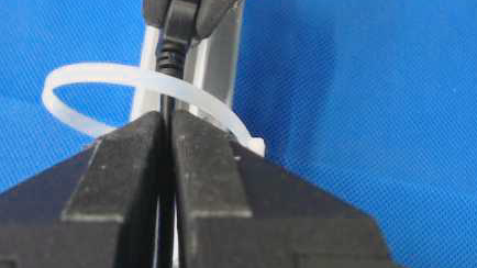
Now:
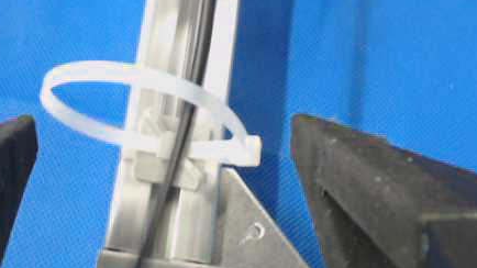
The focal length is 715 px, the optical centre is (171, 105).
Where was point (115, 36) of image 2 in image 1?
[118, 37]
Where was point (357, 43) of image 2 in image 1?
[359, 44]
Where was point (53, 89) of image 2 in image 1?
[54, 90]
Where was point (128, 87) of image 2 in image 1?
[130, 88]
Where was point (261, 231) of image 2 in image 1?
hidden
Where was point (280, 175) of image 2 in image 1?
hidden
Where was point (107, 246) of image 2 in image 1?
hidden
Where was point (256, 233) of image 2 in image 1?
hidden
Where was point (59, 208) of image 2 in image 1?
hidden
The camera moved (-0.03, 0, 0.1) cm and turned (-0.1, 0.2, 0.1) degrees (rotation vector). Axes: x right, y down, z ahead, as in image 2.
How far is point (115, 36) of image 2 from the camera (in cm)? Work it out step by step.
In image 1: (118, 37)
Lens distortion: small
Corrected for the turn = (118, 37) rotated by (0.1, -0.2, -0.1) degrees = (115, 36)
Parallax in x = 115 − 115 = 0 px, too small to triangulate
Depth by eye ≈ 25.5 cm
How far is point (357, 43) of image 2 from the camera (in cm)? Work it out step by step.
In image 1: (359, 44)
Lens distortion: small
Corrected for the turn = (359, 44) rotated by (0.1, -0.2, -0.1) degrees = (356, 42)
Parallax in x = 356 − 357 = -1 px, too small to triangulate
Depth by eye ≈ 26.0 cm
